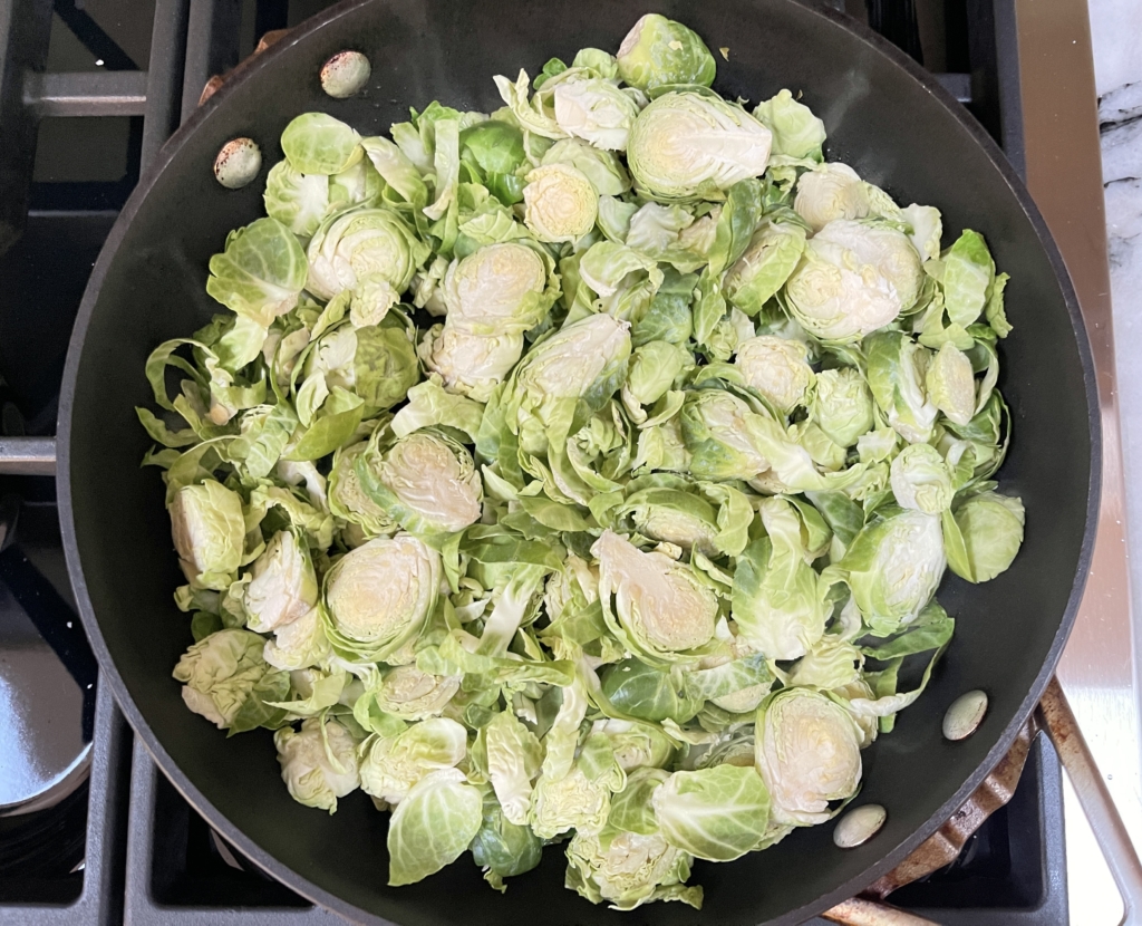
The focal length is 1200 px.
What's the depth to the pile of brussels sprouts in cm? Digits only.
32.1
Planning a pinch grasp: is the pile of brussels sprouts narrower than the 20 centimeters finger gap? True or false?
False.
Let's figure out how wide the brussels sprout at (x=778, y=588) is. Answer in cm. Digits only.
2.5
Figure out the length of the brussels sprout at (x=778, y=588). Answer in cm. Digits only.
4.4
